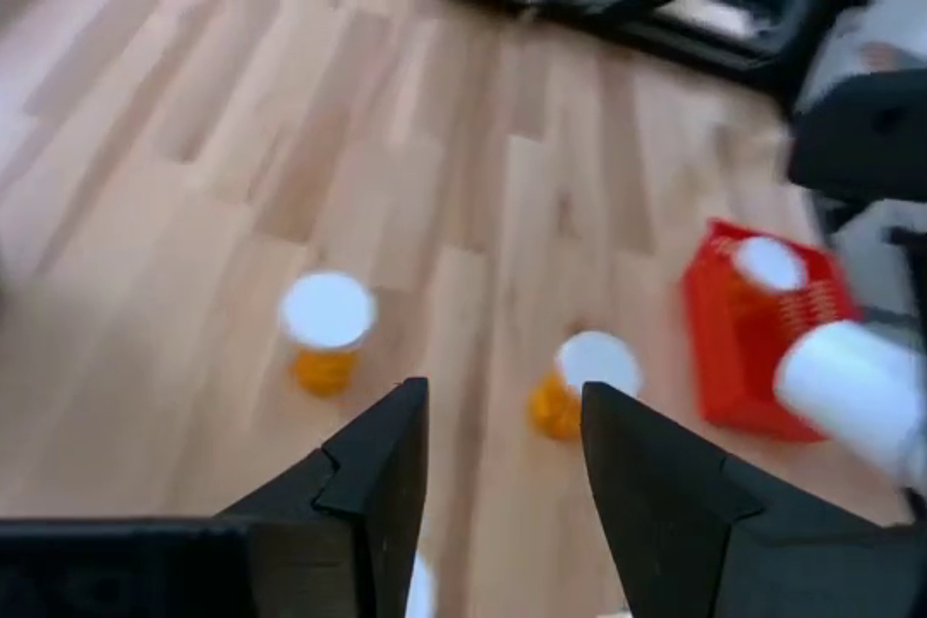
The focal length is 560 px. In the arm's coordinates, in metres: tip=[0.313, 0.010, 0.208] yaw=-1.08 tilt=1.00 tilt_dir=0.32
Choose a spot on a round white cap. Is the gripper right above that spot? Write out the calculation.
Round white cap: at (327, 309)
Spot straight below the gripper: (378, 597)
Error right in the picture ≈ -0.046 m
Error up in the picture ≈ 0.116 m
Picture right, in the arm's axes = (cos(yaw), sin(yaw)) = (cos(-1.08), sin(-1.08)) = (0.471, -0.882)
Picture up, in the arm's axes = (-sin(yaw), cos(yaw)) = (0.882, 0.471)
Move = error right × picture right + error up × picture up = -0.046 × (0.471, -0.882) + 0.116 × (0.882, 0.471) = (0.081, 0.095) m
New position = tip + move = (0.313, 0.010) + (0.081, 0.095) = (0.394, 0.105) m
Distance to move = √(0.081² + 0.095²) = 0.125 m
Lined up (within 0.02 m)? 0.125 ≥ 0.02, so no
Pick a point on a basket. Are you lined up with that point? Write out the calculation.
Basket: at (735, 393)
Spot straight below the gripper: (378, 597)
Error right in the picture ≈ 0.210 m
Error up in the picture ≈ 0.118 m
Picture right, in the arm's axes = (cos(yaw), sin(yaw)) = (cos(-1.08), sin(-1.08)) = (0.471, -0.882)
Picture up, in the arm's axes = (-sin(yaw), cos(yaw)) = (0.882, 0.471)
Move = error right × picture right + error up × picture up = 0.210 × (0.471, -0.882) + 0.118 × (0.882, 0.471) = (0.203, -0.130) m
New position = tip + move = (0.313, 0.010) + (0.203, -0.130) = (0.516, -0.120) m
Distance to move = √(0.203² + (-0.130)²) = 0.241 m
Lined up (within 0.02 m)? 0.241 ≥ 0.02, so no
